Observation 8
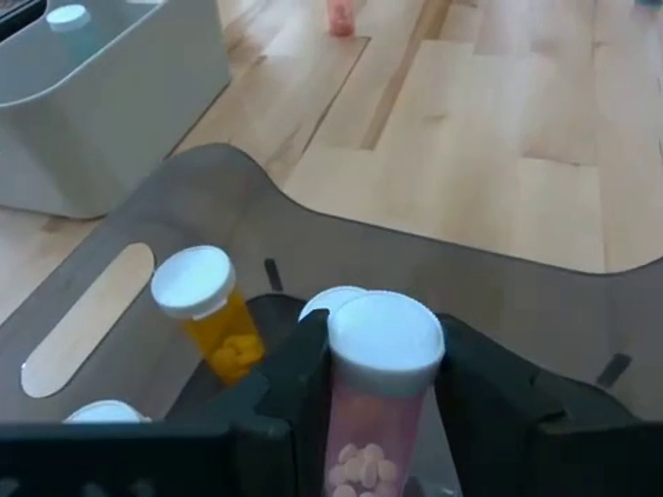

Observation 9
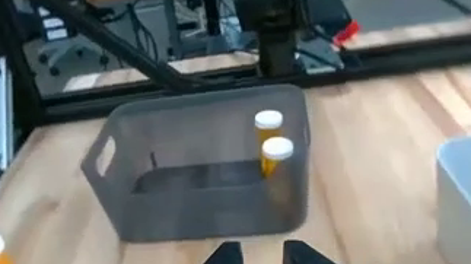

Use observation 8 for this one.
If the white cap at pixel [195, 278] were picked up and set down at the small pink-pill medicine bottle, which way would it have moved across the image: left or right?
Right

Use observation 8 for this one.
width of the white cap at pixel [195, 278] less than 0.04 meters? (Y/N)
Y

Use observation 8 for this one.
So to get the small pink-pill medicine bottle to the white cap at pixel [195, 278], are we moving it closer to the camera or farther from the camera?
Farther

